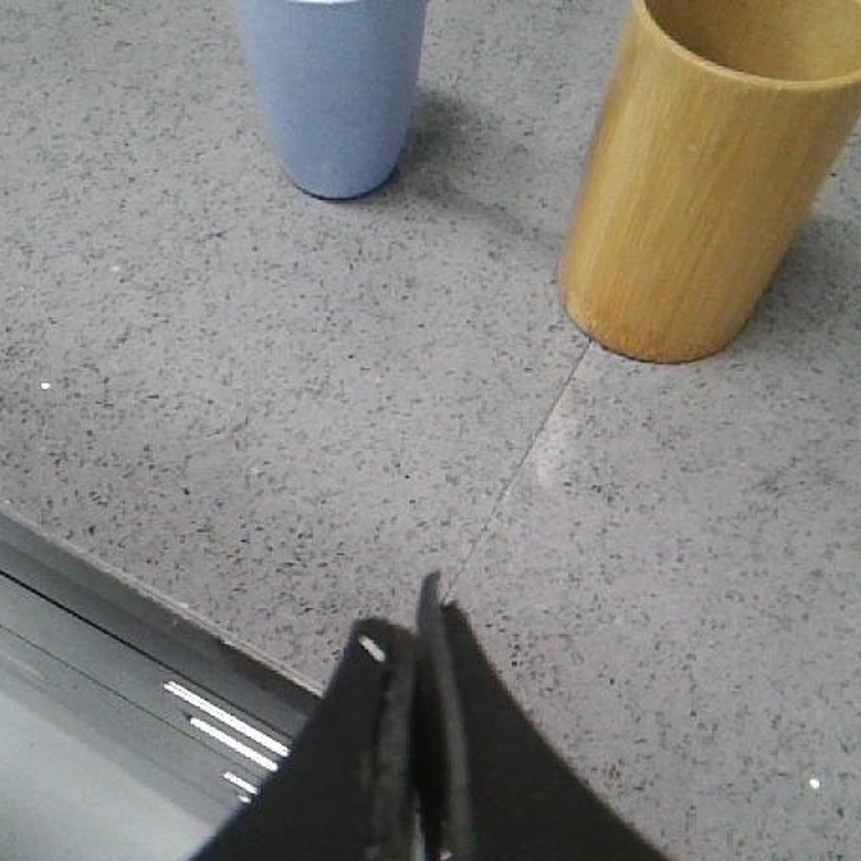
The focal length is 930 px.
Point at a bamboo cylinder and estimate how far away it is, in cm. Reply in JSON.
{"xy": [737, 99], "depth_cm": 27.0}
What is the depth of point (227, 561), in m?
0.325
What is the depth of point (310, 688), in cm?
30.2
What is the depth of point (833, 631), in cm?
31.5
